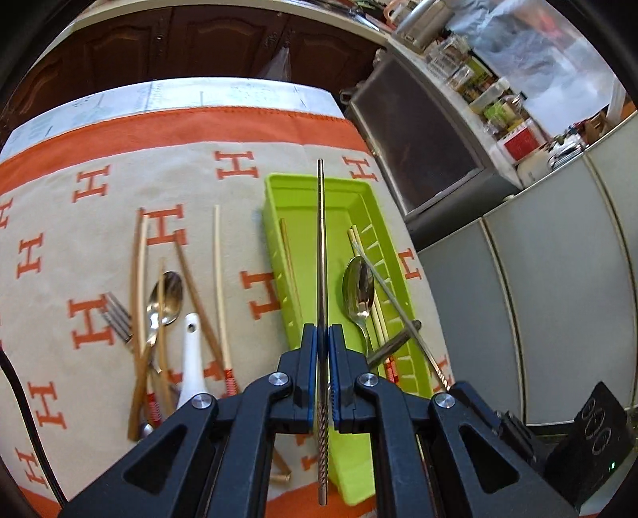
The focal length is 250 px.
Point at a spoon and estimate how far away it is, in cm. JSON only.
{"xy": [357, 285], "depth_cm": 22.9}
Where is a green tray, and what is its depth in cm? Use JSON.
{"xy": [291, 195], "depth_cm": 23.6}
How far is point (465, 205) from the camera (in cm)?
54.1
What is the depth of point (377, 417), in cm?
6.2
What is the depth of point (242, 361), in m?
0.188
